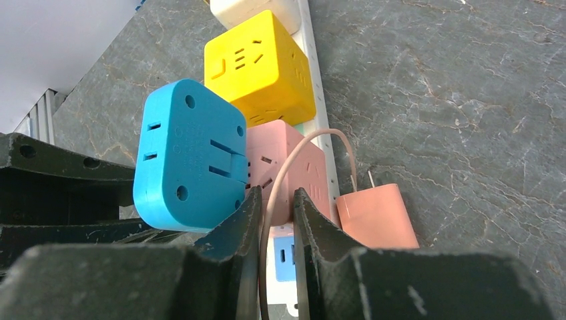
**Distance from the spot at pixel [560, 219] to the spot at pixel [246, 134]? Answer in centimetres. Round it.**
17cm

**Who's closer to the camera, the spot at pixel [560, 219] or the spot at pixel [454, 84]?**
the spot at pixel [560, 219]

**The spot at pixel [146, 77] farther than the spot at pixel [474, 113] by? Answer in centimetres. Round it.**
19cm

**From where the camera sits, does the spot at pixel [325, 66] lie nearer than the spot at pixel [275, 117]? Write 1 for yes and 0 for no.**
0

